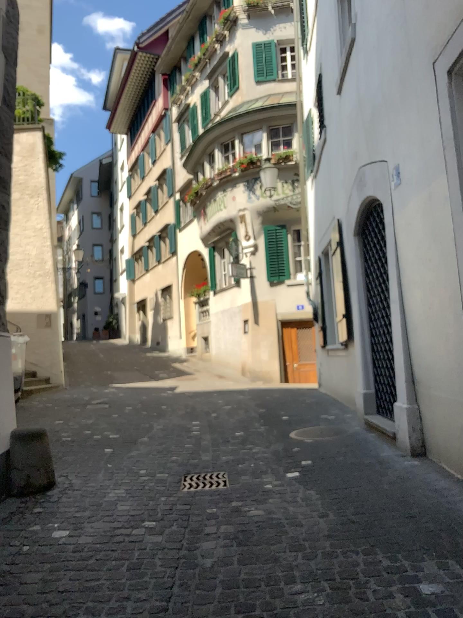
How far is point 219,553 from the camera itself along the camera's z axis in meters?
2.80

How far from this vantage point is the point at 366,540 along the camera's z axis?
2.81 m

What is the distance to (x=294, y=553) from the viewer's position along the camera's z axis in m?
2.74

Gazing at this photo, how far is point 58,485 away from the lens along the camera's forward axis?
161 inches

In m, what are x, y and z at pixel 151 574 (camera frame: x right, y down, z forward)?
(-0.40, 1.34, 2.60)

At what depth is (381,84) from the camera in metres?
4.71

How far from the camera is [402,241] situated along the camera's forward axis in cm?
433

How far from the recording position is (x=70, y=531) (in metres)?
3.17

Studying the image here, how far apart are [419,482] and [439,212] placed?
1895 mm

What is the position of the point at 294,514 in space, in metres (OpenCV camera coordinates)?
(0.39, 1.30, 3.28)

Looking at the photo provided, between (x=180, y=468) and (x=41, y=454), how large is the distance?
1.16m

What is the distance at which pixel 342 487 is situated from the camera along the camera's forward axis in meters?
3.71

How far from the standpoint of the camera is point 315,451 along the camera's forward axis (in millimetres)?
4824

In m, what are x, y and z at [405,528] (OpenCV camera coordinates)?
(0.97, 1.24, 2.92)

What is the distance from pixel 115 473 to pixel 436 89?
380 cm
